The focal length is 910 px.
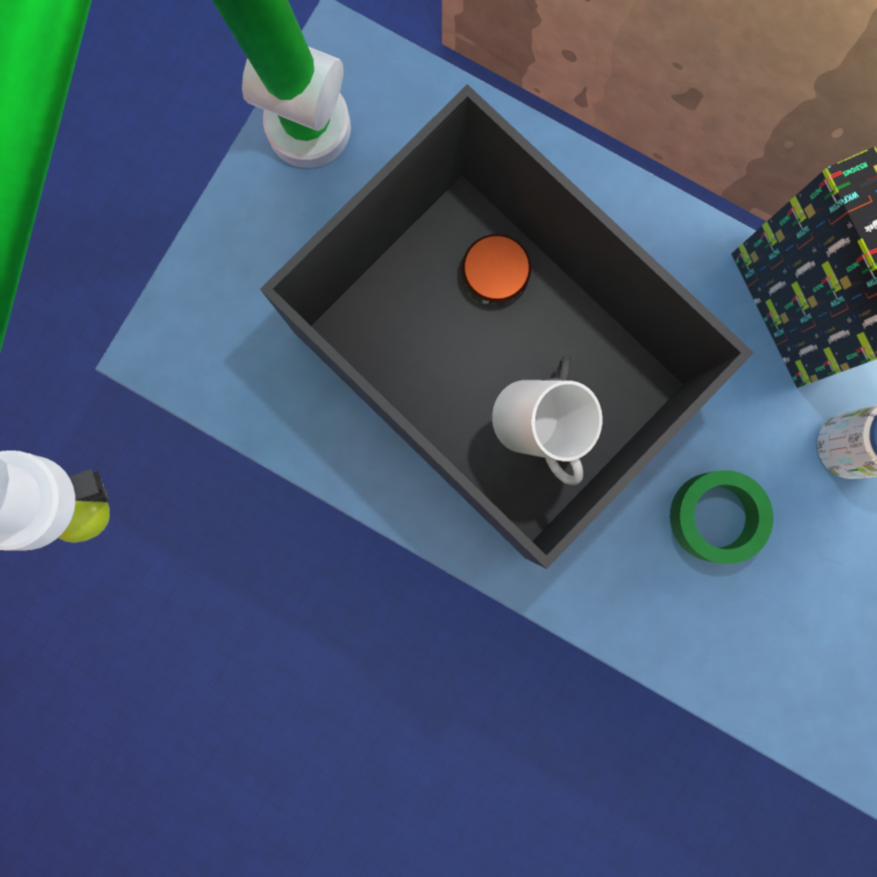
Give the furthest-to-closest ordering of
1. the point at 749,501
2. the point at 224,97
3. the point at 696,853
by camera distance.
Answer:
the point at 224,97, the point at 696,853, the point at 749,501

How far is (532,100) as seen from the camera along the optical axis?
1844 millimetres

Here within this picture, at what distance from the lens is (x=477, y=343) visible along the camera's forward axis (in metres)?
1.126

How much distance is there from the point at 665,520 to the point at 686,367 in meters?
0.191

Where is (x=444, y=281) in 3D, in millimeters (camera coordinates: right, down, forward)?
(7, -197, 1133)

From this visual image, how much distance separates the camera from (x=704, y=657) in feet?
3.596

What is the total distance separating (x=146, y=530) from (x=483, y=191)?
101.9 centimetres

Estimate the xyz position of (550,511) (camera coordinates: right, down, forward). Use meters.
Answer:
(0.137, 0.090, 1.108)

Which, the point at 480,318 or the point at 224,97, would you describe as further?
the point at 224,97

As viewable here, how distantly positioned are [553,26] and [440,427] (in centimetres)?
86.9

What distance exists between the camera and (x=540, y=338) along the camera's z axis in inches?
44.36

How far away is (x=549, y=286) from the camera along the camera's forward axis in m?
1.133

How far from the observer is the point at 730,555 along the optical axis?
105.9cm

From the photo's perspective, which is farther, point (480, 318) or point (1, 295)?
point (480, 318)

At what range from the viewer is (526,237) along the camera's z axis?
1.138 metres

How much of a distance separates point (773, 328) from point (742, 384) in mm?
78

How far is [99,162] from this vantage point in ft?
6.014
